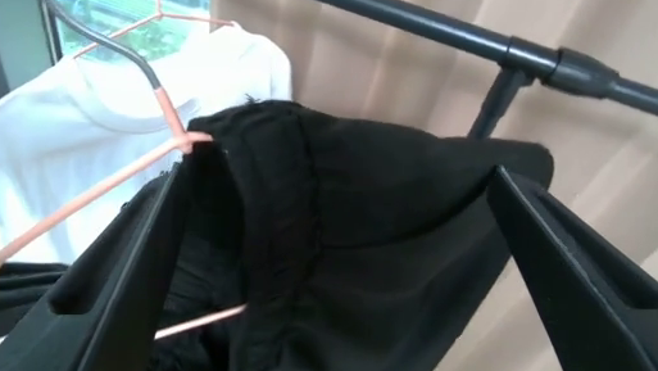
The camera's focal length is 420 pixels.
is pixel x=388, y=4 behind pixel x=635, y=234 depth-wise
Reply YES or NO. NO
How far does pixel x=618, y=99 sit from pixel x=55, y=159? 55.2 centimetres
Compare the depth of pixel x=62, y=136 and pixel x=618, y=99; which is closer to the camera? pixel x=618, y=99
Depth ordering question: pixel x=413, y=18 in front of pixel x=55, y=159 relative to the camera? Reply YES or NO. YES
Estimate how far from the lens pixel x=109, y=117 is. 45.4 centimetres
